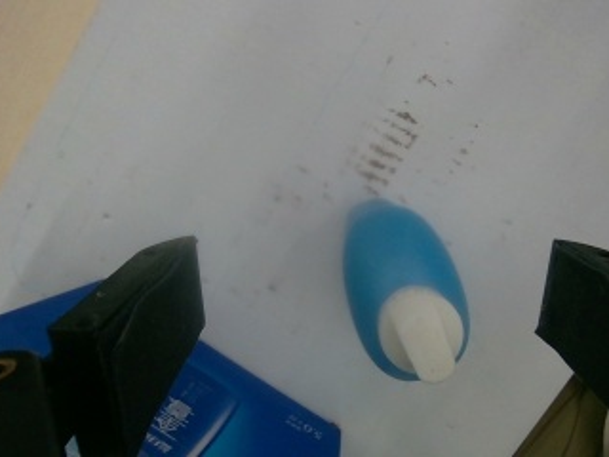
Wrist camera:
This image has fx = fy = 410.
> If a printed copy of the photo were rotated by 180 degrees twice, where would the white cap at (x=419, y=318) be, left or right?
right
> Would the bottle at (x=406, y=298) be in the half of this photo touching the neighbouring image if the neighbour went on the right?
yes
